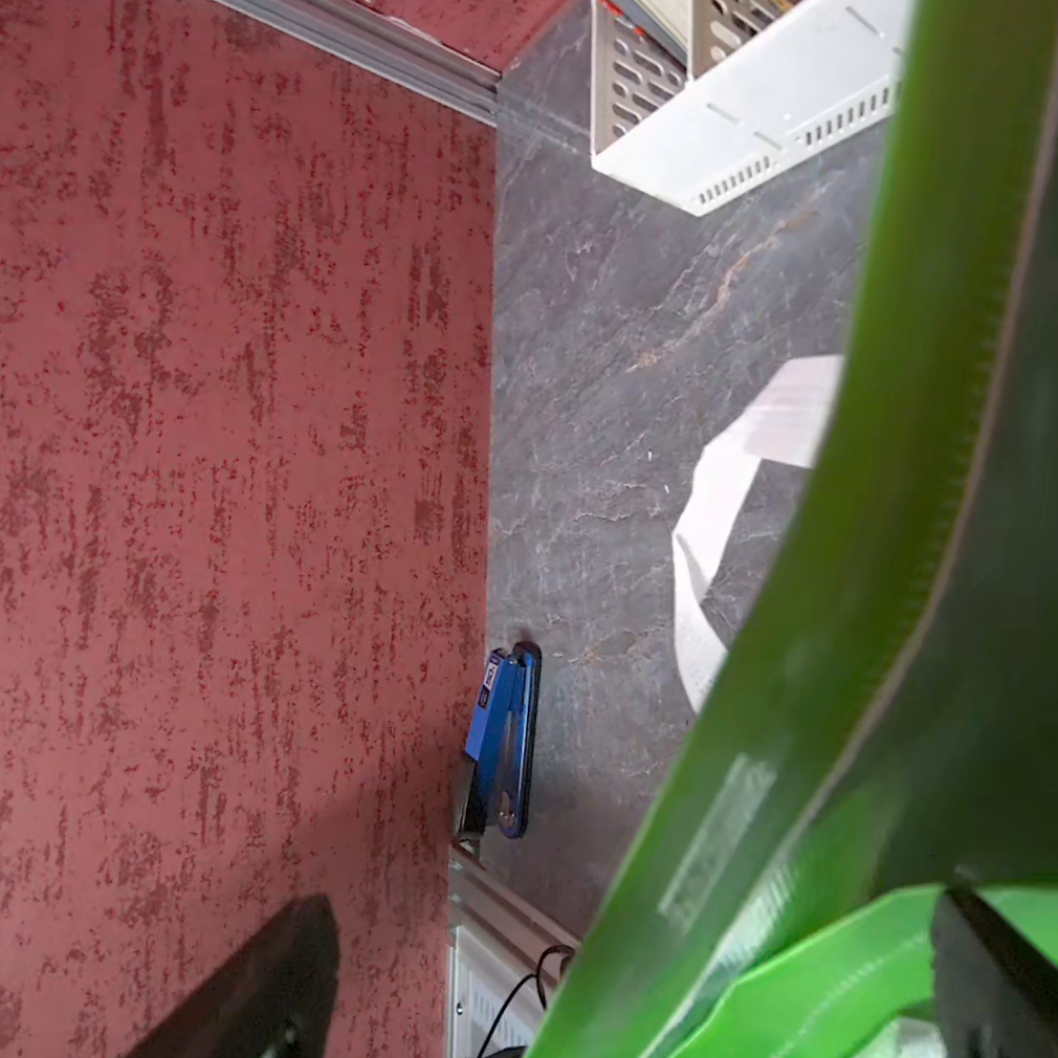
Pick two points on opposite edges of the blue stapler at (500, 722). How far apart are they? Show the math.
Actual span ≈ 13.3 cm
Edges: (492, 814), (508, 651)
Apparent span = √((508 − 492)² + (814 − 651)²) = 164 px
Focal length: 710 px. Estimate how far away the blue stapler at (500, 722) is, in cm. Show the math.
Distance from the camera = focal length × actual span ÷ apparent span = 710 × 13.3 ÷ 164 = 57.6 cm
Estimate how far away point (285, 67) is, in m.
0.627
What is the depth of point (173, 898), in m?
0.564
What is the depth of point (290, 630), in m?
0.621
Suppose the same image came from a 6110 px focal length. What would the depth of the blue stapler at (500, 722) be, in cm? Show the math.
Distance from the camera = focal length × actual span ÷ apparent span = 6110 × 13.3 ÷ 164 = 495.5 cm
